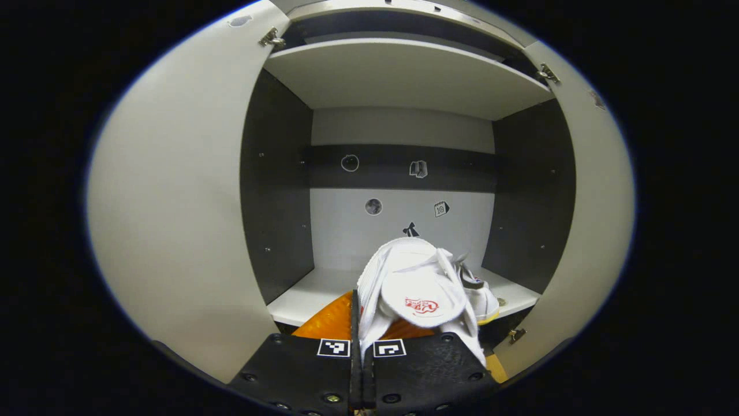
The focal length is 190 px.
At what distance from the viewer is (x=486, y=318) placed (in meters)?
0.13

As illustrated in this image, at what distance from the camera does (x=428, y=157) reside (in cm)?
27.1

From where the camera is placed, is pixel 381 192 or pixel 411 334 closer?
pixel 411 334

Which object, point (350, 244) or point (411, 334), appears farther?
point (350, 244)

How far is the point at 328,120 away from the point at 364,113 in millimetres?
60

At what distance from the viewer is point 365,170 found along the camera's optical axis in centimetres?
27.9

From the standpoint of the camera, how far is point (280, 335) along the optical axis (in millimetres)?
60

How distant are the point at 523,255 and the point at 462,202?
0.15m

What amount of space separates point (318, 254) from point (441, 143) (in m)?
0.30

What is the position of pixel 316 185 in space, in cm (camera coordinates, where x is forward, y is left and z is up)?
(28.5, 8.3, 4.5)

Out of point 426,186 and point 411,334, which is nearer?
point 411,334

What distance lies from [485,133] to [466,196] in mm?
140

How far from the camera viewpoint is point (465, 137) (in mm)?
264

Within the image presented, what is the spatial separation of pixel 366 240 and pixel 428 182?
148 millimetres

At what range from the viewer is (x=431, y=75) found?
14.6 cm

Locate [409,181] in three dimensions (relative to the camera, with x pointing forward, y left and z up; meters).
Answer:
(0.282, -0.065, 0.052)

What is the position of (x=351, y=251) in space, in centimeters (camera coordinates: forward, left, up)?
(31.5, 3.0, -8.1)

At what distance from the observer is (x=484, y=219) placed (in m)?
0.29

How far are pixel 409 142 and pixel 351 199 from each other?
0.14 meters

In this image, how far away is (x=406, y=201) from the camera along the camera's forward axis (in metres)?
0.29

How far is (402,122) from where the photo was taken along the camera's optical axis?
261 mm
